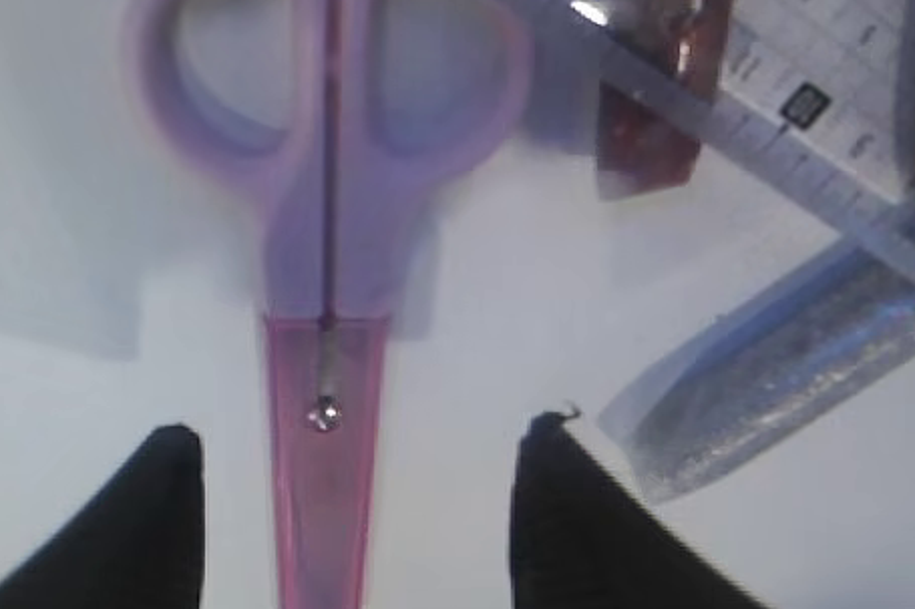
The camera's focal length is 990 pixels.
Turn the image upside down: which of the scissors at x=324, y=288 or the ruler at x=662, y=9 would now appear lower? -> The ruler.
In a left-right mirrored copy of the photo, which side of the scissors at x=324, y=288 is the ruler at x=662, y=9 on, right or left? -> Left.
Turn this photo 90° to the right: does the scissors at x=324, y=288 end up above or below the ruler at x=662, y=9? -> Above.
